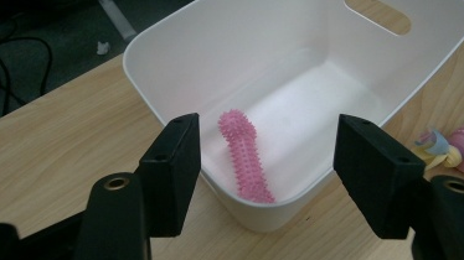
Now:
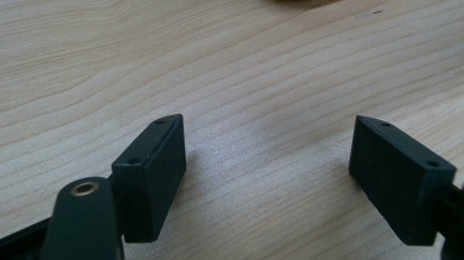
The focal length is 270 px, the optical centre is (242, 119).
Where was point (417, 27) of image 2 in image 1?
[329, 226]
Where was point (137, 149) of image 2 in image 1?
on the gripper
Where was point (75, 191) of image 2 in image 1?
on the gripper
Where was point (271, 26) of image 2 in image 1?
[255, 246]
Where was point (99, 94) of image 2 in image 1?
out of view
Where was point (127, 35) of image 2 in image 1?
out of view
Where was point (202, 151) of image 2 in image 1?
out of view
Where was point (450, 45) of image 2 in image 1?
[346, 235]
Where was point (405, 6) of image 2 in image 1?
[321, 209]
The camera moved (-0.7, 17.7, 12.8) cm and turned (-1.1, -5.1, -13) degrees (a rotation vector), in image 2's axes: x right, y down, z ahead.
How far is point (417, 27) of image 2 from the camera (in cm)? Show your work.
In image 1: (329, 226)
Lens distortion: small
Corrected for the turn = (329, 226) rotated by (1.1, 5.1, 13) degrees = (329, 243)
Shift in y = 243 − 27 = 216 px
Pixels from centre = 243 − 119 = 124 px
Depth = (focal length × move down − pixels from centre × move ahead) ÷ shift = (270 × 17.7 − 124 × 12.8) ÷ 216 = (4779 − 1587.2) ÷ 216 = 3191.8 ÷ 216 = 14.8 cm
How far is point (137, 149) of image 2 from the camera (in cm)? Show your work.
In image 1: it moves with the camera, so can't triangulate
Estimated depth ≈ 7.2 cm
